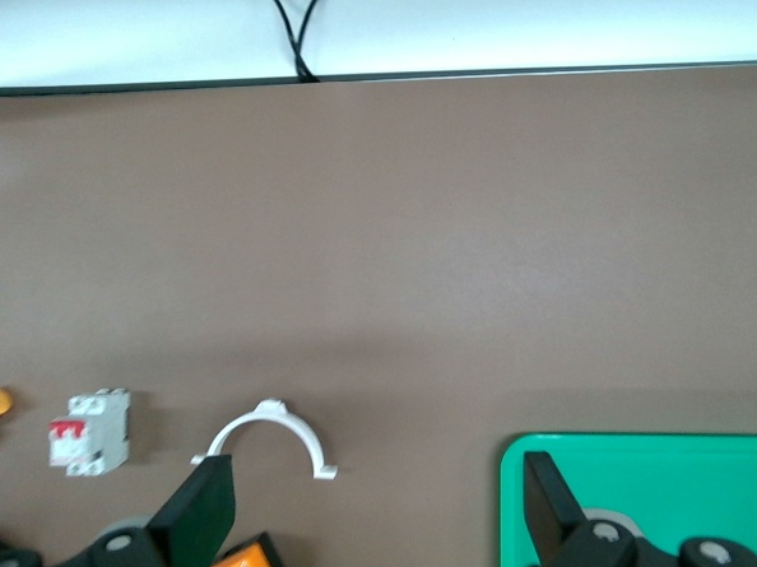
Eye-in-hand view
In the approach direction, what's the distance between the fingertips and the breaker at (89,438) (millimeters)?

305

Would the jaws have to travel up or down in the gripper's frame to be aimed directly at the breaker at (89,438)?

down

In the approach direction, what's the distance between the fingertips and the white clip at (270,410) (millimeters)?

352

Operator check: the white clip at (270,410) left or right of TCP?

left

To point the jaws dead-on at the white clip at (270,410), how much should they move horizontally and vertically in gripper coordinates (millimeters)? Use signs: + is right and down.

[-135, 119]

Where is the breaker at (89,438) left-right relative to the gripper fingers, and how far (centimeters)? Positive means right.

-30.1

